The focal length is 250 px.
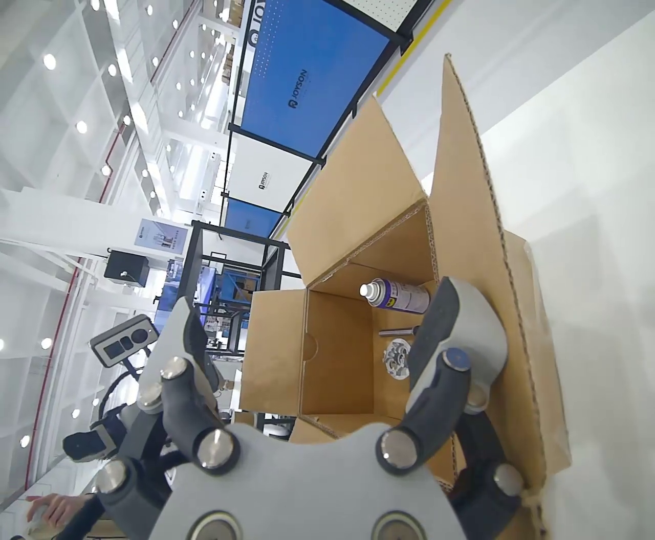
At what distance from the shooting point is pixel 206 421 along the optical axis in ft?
0.219

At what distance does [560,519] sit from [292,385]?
357 mm

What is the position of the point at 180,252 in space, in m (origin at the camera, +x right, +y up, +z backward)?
(-2.058, 0.303, -3.592)

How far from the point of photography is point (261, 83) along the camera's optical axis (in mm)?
2193

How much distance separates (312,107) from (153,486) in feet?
9.590

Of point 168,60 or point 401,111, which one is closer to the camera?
point 401,111

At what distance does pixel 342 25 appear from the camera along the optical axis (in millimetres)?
1764

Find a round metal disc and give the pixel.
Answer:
(396, 359)

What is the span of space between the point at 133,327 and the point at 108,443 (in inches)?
4.82

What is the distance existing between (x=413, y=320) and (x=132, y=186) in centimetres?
568.3

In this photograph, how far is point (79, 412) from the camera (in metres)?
4.179

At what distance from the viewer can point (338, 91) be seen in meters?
2.261

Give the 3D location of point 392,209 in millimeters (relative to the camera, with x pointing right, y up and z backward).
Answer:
(75, 65, -255)

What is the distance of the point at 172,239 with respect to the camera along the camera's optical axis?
3576 millimetres

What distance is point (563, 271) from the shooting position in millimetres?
242

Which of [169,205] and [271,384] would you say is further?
[169,205]

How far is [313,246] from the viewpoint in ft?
1.384

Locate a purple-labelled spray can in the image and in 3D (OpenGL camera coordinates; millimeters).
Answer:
(402,297), at (118, -37, -356)

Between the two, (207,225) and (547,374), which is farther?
(207,225)
